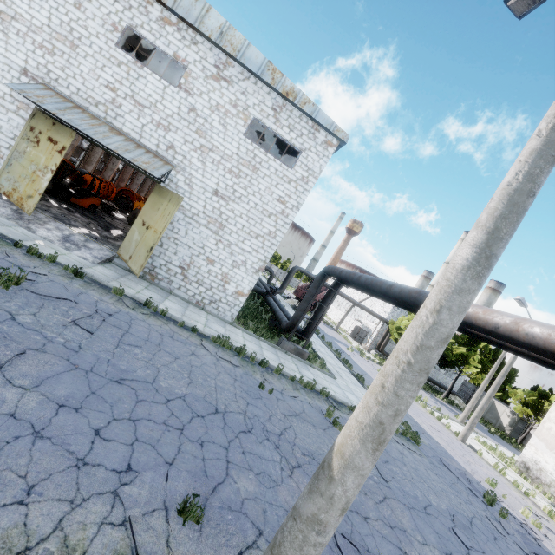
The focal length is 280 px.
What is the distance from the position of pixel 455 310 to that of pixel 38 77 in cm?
1732

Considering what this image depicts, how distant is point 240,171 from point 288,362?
9.76 metres

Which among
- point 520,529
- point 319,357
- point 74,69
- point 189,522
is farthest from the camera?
point 319,357

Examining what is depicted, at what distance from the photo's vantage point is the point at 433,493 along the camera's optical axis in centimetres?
916

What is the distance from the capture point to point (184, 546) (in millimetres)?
3631

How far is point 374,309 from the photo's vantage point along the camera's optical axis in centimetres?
4522

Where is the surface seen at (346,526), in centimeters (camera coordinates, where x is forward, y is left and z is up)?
(561, -139, -504)

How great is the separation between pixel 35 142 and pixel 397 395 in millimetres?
16008

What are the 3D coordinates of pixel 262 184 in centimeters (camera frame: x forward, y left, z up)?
(1400, 77, 470)

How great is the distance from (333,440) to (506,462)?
20.3 m

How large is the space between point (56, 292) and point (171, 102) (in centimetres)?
996

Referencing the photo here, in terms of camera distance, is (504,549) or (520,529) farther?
(520,529)

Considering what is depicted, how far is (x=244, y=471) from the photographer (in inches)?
215

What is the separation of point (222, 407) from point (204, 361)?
212 cm

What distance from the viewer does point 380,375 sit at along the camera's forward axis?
119 inches

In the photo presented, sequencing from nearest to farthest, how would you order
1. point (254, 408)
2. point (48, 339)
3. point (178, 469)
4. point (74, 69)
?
point (178, 469), point (48, 339), point (254, 408), point (74, 69)

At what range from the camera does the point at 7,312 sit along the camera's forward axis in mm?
5910

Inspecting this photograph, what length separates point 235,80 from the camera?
1311 cm

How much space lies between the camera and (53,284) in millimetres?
8102

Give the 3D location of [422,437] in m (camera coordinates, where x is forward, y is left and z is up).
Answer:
(14.67, -7.68, -8.46)

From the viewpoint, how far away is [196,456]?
5145 mm

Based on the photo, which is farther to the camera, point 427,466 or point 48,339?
point 427,466

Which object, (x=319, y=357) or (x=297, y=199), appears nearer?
(x=297, y=199)
